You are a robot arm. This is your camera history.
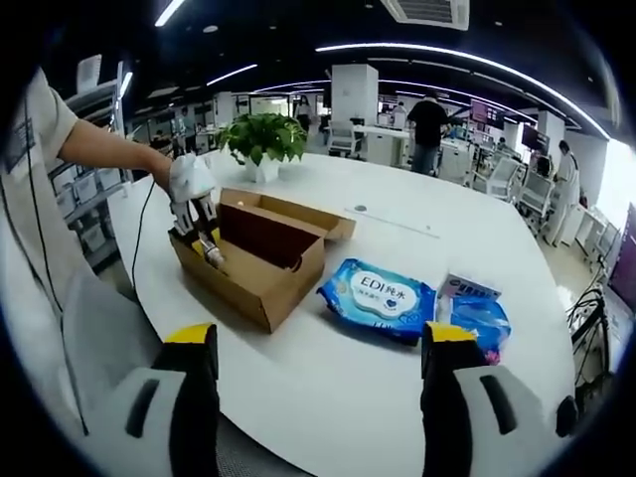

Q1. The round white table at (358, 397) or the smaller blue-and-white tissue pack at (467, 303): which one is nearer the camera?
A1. The round white table.

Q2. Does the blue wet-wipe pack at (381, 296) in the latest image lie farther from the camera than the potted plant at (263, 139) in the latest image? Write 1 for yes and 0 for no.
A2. 0

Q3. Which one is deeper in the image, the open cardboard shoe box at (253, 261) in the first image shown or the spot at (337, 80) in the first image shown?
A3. The spot at (337, 80) in the first image shown, I'd say.

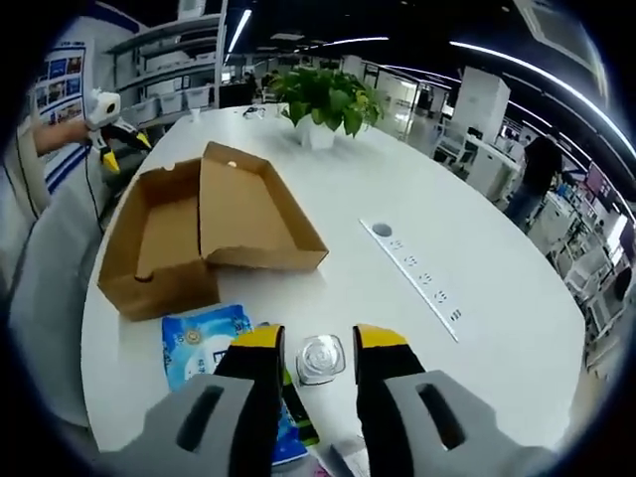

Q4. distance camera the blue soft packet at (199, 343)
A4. Its depth is about 169 mm.

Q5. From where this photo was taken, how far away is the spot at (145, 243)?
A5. The depth is 295 mm.

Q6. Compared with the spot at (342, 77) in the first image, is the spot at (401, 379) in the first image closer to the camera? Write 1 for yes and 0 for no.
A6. 1

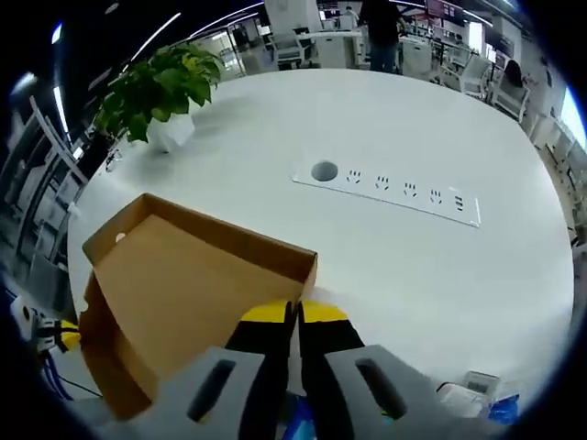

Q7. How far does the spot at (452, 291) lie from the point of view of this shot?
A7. Close to 153 mm.

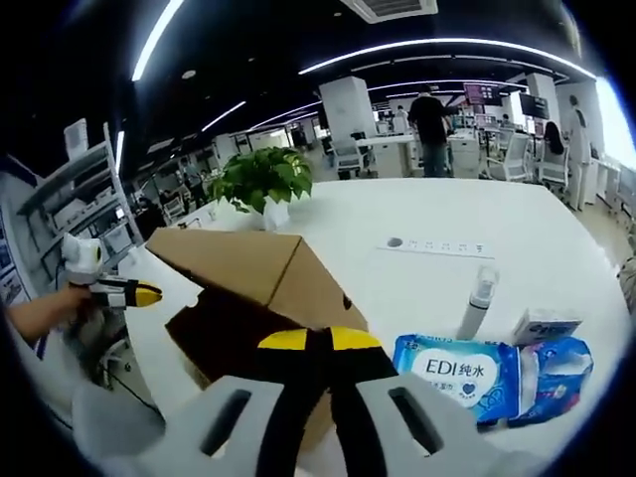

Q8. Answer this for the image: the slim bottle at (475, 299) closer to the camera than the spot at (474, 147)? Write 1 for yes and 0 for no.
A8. 1

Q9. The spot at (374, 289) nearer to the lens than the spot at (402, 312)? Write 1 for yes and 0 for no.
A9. 0

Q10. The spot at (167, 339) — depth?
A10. About 342 mm from the camera.

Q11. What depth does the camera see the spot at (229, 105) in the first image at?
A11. 5031 mm or so.

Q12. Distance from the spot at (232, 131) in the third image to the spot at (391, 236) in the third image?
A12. It's about 411 mm.

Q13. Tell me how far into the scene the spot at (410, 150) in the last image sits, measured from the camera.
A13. I'd say 3051 mm.

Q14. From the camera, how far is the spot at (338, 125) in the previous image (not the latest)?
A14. 347 mm.

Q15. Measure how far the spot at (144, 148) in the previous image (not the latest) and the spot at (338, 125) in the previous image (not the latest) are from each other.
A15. It's about 749 mm.

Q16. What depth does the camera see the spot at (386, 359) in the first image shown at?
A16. The spot at (386, 359) in the first image shown sits about 247 mm away.

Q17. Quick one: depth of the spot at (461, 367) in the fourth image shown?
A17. Its depth is about 161 mm.

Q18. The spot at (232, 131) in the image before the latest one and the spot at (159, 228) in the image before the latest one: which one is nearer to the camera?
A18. The spot at (159, 228) in the image before the latest one is closest.

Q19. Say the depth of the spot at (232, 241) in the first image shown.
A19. Maybe 479 mm.

